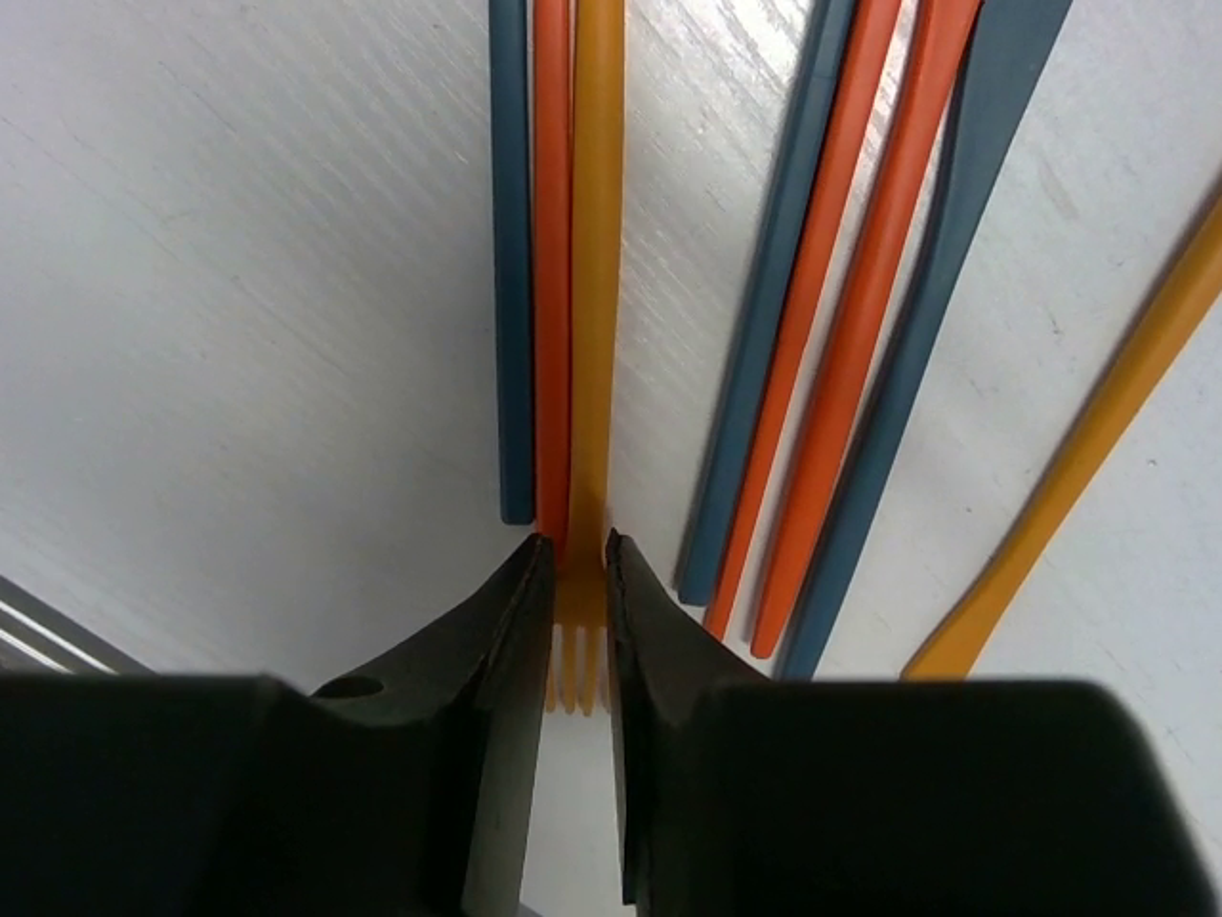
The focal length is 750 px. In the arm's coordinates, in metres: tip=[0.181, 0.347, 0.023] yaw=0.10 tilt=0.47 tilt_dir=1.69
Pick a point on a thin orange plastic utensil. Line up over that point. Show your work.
Thin orange plastic utensil: pixel (846, 386)
Spot straight below the gripper: (581, 536)
Error right in the image ≈ 0.050 m
Error up in the image ≈ 0.033 m
Image right, in the arm's axes = (cos(yaw), sin(yaw)) = (cos(0.10), sin(0.10)) = (0.995, 0.100)
Image up, in the arm's axes = (-sin(yaw), cos(yaw)) = (-0.100, 0.995)
Move = error right * image right + error up * image up = 0.050 * (0.995, 0.100) + 0.033 * (-0.100, 0.995) = (0.046, 0.038) m
New position = tip + move = (0.181, 0.347) + (0.046, 0.038) = (0.227, 0.385) m
Length of the move = sqrt(0.046^2 + 0.038^2) = 0.060 m
Lined up before moving (within 0.02 m)? 0.060 >= 0.02, so no
